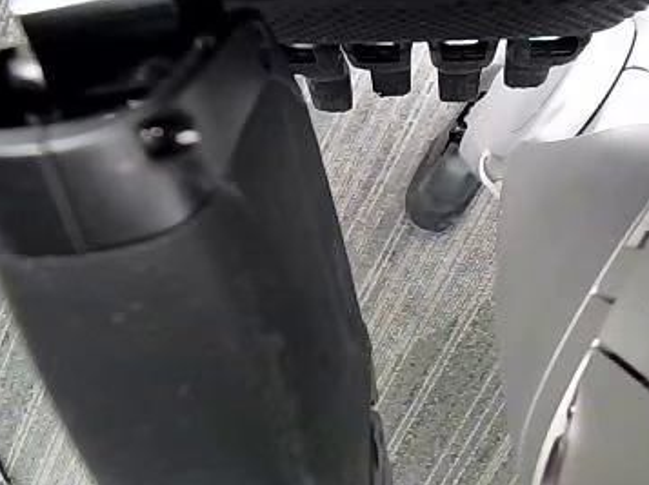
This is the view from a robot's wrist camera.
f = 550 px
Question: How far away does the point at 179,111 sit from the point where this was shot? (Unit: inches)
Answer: That's 1.9 inches.

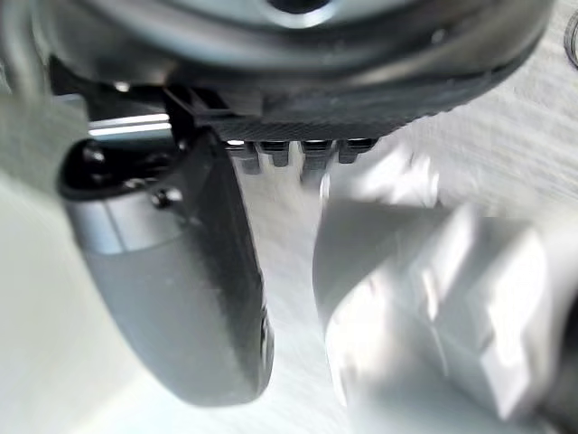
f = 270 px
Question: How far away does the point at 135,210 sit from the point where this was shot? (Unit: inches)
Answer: That's 1.9 inches.

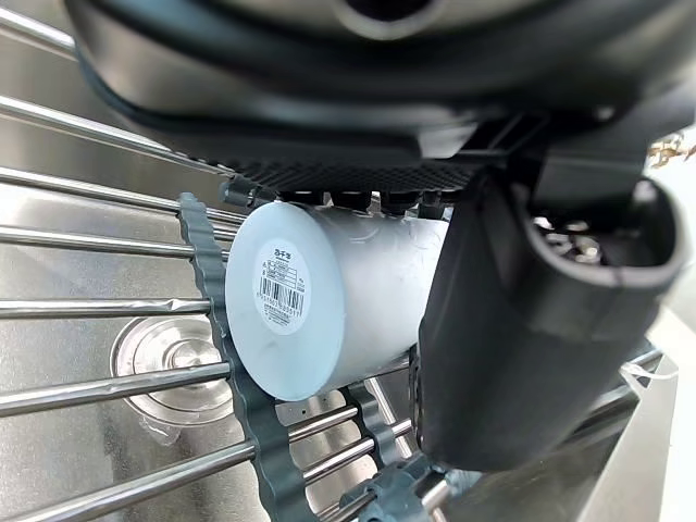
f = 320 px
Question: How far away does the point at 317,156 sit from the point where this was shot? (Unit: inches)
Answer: That's 2.5 inches.

